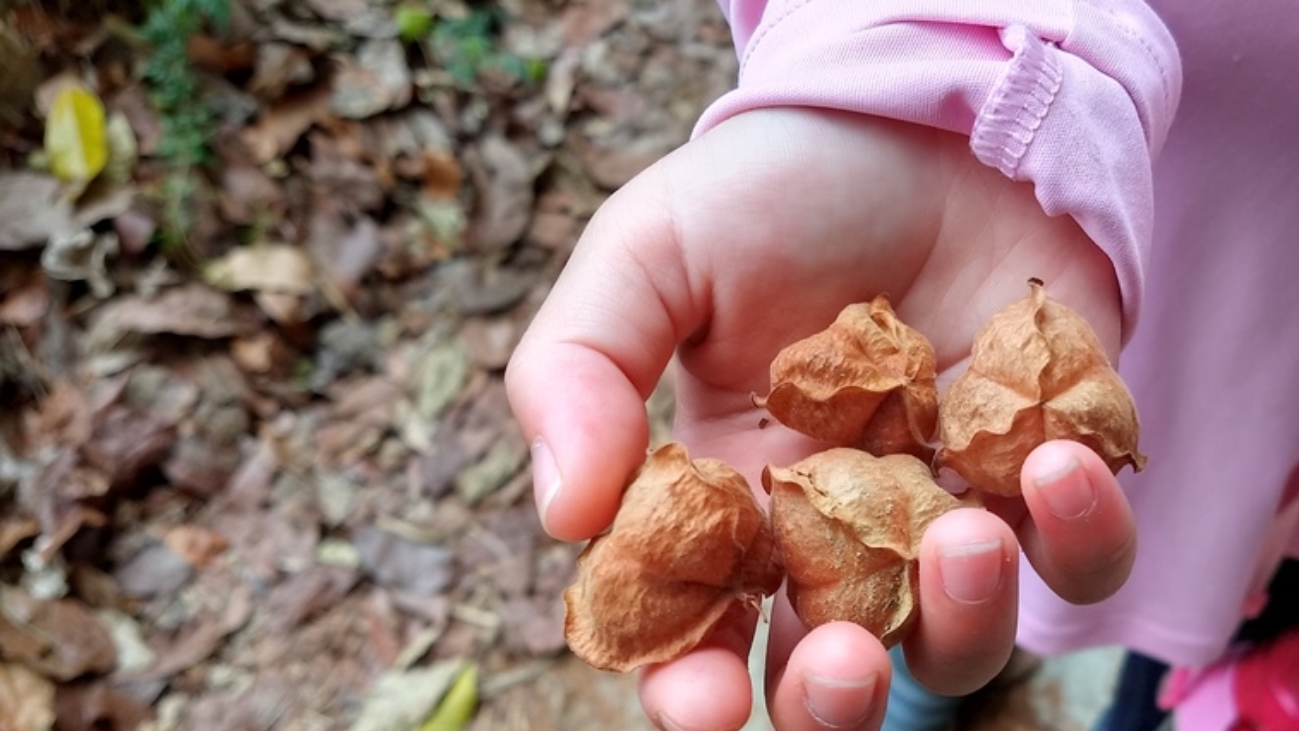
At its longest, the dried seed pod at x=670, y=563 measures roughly 3 cm.
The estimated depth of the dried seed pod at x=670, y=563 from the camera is 21 cm.
